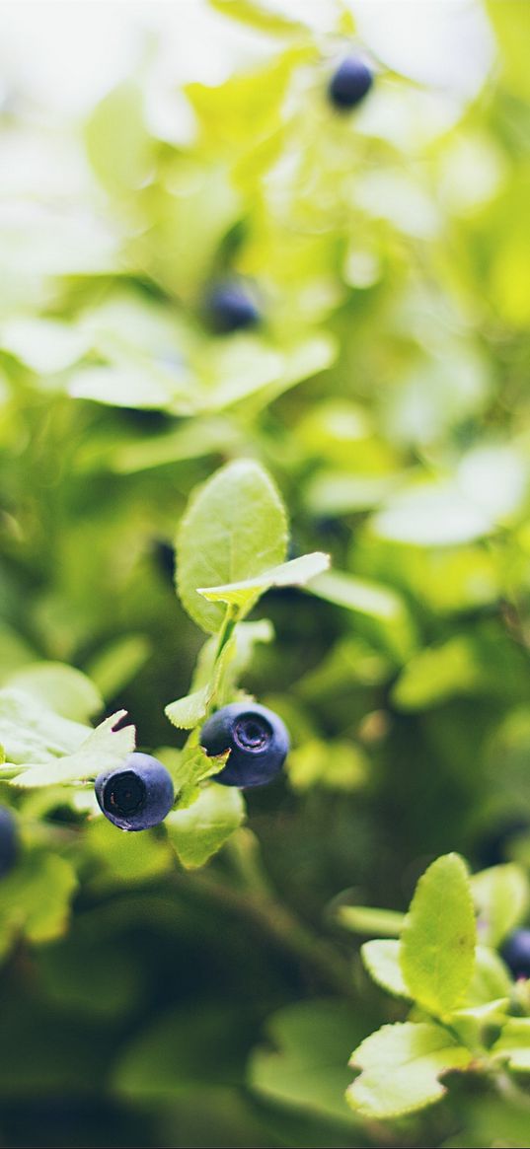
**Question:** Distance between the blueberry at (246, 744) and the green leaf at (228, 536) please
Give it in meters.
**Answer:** 0.020 m

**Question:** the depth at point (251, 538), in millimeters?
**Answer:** 140 mm

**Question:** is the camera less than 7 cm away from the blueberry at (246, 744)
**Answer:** no

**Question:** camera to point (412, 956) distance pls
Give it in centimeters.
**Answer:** 14.0 cm

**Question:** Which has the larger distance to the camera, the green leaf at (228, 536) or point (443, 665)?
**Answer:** point (443, 665)

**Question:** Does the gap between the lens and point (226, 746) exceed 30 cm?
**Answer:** no

